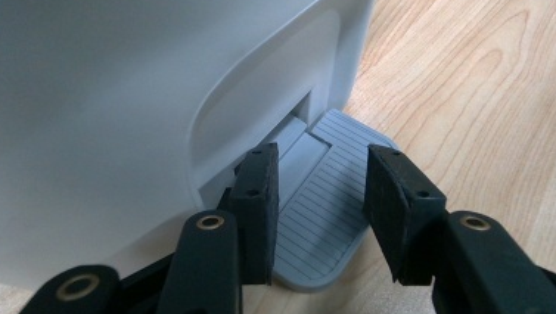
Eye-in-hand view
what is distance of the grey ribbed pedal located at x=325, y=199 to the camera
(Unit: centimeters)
About 11.1 centimeters.
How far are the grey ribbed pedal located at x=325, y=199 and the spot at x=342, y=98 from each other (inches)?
About 2.1 inches.
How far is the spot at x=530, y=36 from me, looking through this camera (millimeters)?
About 178 millimeters.
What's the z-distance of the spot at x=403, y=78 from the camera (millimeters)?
About 161 millimeters.
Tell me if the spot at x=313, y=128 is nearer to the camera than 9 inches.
Yes.
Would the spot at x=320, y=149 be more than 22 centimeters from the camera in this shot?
No.
